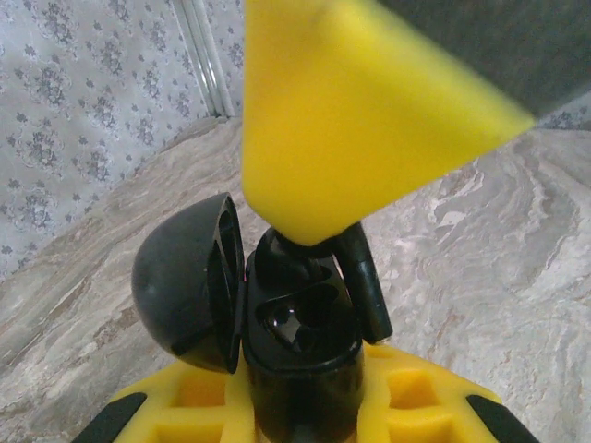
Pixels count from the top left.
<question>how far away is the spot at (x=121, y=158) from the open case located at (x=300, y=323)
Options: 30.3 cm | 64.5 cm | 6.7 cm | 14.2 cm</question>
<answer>64.5 cm</answer>
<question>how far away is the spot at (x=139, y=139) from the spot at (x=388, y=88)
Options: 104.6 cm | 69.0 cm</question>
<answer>69.0 cm</answer>
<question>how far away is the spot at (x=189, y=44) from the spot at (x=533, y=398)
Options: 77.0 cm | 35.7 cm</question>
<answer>77.0 cm</answer>
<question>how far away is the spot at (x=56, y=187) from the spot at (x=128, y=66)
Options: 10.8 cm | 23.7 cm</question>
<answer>23.7 cm</answer>
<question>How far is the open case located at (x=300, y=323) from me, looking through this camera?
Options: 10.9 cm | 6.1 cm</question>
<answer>6.1 cm</answer>
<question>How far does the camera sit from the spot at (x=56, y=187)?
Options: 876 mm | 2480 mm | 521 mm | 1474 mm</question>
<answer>521 mm</answer>
